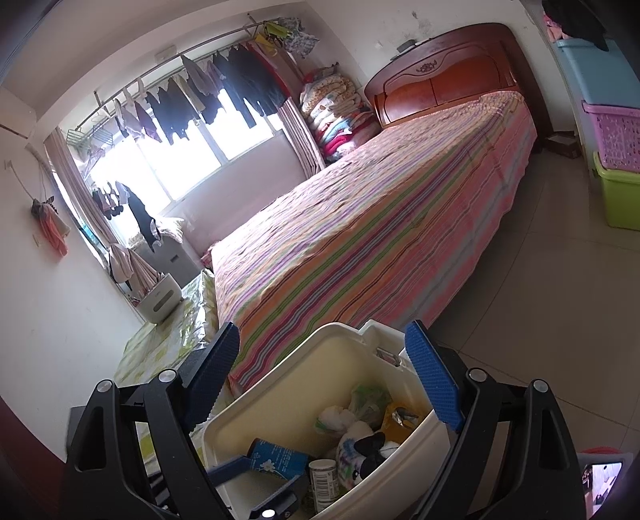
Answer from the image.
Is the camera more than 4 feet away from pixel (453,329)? Nope.
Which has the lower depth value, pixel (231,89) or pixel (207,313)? Pixel (207,313).
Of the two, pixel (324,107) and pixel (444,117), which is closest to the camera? Pixel (444,117).
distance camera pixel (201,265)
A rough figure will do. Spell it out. Eight feet.
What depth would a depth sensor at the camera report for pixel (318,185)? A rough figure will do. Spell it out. Four feet.
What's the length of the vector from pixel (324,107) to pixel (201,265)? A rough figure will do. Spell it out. Seven feet.
